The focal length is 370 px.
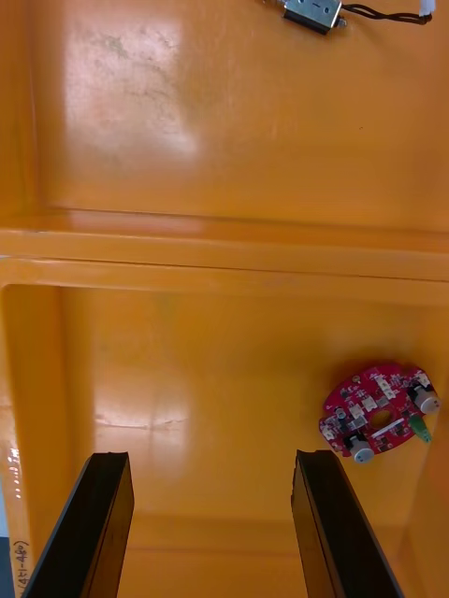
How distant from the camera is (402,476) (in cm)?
31.6

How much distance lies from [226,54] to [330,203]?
11.4 centimetres

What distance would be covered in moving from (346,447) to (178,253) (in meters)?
0.212

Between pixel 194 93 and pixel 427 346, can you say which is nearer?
pixel 194 93

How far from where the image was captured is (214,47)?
0.222 m

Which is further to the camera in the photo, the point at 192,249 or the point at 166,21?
the point at 166,21

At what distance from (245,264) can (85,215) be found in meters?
0.120

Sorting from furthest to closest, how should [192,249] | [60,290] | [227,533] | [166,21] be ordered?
[227,533]
[60,290]
[166,21]
[192,249]

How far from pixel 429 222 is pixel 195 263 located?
0.172 m

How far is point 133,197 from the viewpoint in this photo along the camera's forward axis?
0.249m

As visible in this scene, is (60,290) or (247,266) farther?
(60,290)

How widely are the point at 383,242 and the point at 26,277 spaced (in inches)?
8.05

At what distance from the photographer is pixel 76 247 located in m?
0.194

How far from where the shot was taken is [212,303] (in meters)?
0.270

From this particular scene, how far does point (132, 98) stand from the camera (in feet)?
0.758

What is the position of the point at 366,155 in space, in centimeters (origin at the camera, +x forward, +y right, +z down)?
(24.0, 9.9, -8.9)

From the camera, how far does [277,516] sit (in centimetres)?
32.8

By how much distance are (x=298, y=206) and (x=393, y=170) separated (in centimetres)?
6.6

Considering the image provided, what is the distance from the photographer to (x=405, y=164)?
24.2 cm

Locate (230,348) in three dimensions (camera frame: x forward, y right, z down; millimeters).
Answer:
(280, 11, 44)

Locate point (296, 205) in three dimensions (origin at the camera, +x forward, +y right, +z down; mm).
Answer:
(249, 55, -58)

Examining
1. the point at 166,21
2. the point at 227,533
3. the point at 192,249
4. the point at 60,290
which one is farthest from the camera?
the point at 227,533

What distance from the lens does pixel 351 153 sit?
0.787 feet
